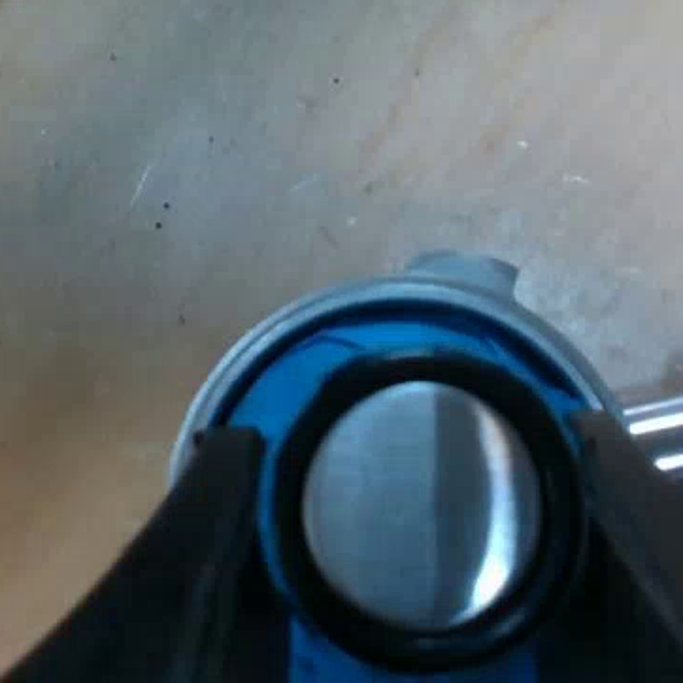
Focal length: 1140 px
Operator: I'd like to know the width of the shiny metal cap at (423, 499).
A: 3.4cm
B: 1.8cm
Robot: B
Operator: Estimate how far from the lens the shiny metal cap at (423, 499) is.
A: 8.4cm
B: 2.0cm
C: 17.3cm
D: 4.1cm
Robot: A
